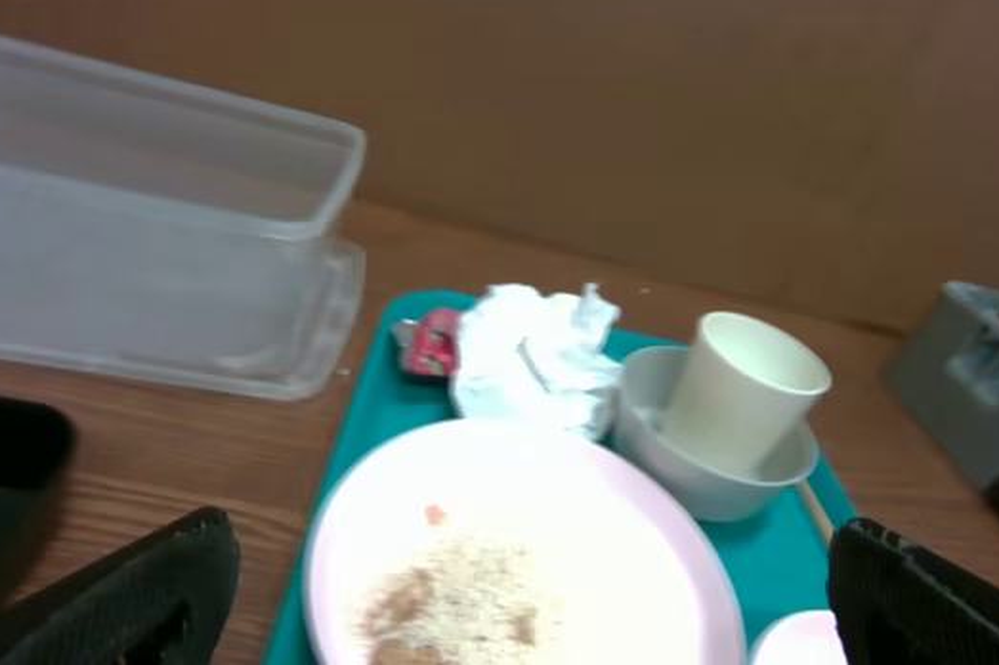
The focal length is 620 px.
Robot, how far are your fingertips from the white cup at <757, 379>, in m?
0.250 m

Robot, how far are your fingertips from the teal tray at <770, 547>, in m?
0.302 m

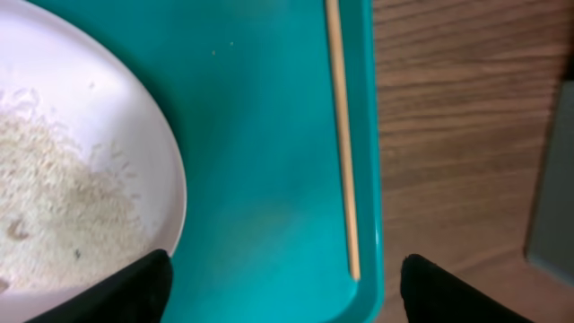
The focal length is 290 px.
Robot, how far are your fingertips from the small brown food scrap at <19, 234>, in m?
0.183 m

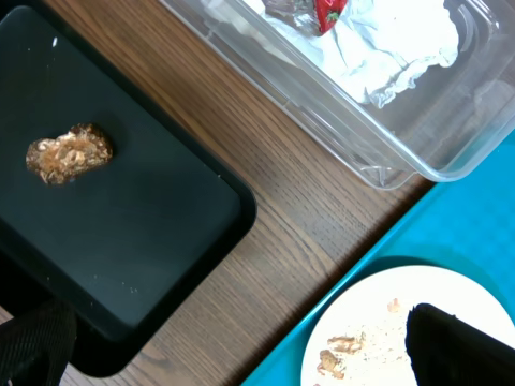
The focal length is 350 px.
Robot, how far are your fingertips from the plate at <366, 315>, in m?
0.238 m

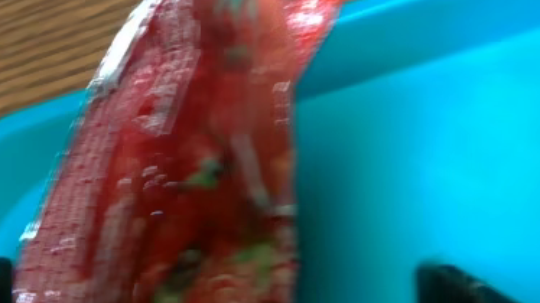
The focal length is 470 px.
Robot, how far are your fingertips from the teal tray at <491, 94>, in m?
0.074 m

